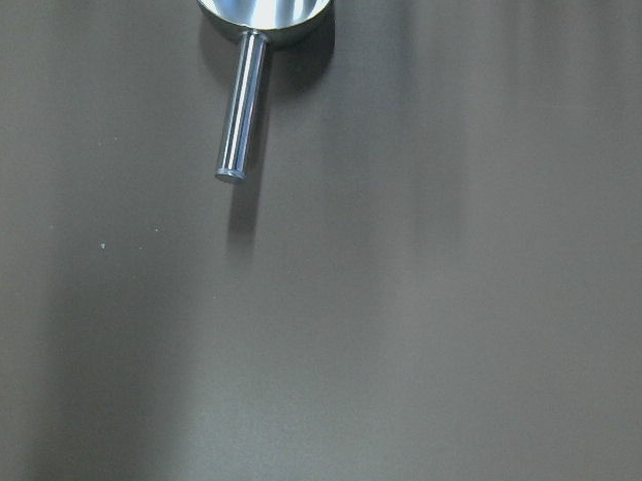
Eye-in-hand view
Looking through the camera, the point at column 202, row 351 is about 325 mm away.
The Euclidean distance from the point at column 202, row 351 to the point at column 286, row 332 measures 59 mm.
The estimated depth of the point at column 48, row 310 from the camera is 320 mm.
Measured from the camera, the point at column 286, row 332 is 330 mm away.
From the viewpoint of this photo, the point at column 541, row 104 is 353 mm away.
